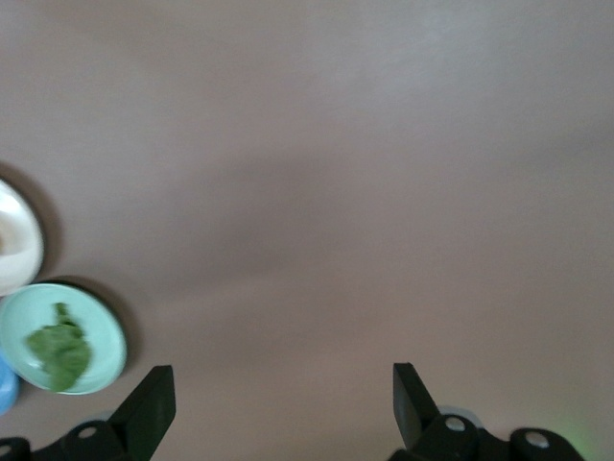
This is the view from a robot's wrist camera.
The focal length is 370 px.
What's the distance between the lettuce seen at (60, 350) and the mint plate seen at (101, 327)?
Approx. 7.9cm
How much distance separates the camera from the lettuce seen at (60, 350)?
Approx. 58.8cm
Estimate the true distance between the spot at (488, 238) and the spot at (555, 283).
Approx. 12.5cm
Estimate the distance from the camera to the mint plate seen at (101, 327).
Approx. 58.1cm
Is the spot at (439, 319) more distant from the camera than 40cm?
Yes
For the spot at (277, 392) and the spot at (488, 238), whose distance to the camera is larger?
The spot at (277, 392)
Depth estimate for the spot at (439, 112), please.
Approx. 46.8cm
